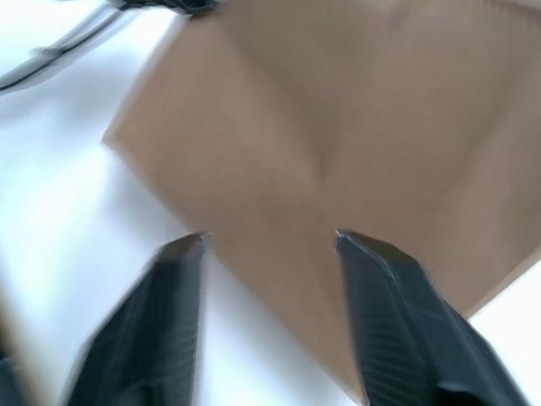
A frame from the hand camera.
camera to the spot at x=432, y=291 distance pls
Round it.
0.07 m.
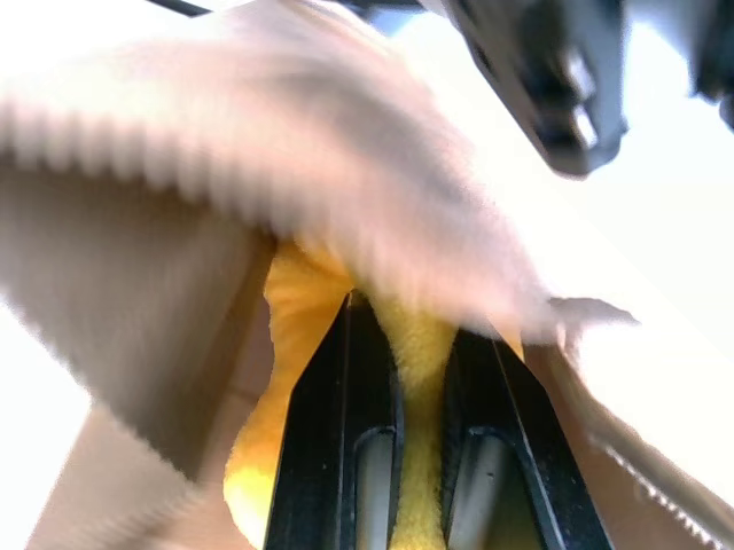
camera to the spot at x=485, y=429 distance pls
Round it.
0.06 m.
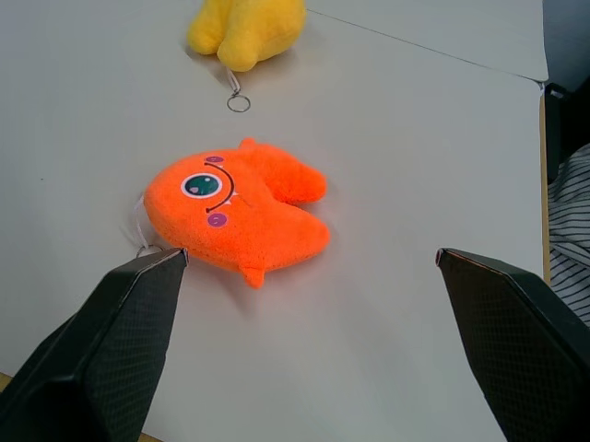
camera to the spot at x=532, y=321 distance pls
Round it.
0.06 m.
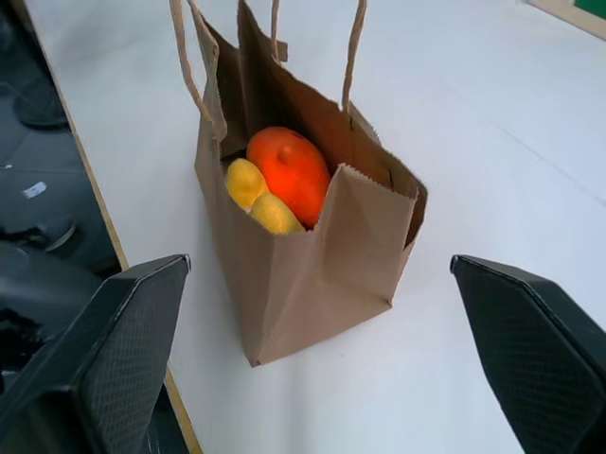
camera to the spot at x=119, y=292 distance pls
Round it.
0.07 m.
